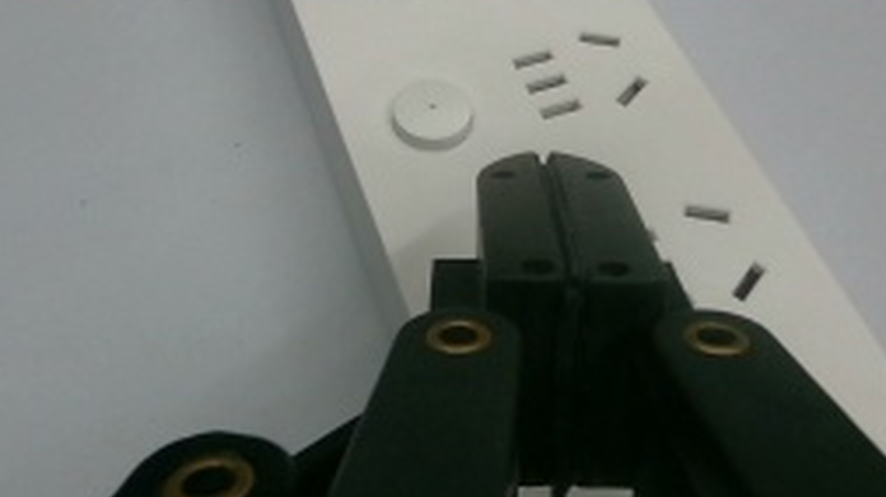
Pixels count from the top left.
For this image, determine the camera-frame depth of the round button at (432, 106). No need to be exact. Maybe 0.13 m.
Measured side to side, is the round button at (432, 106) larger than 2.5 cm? No
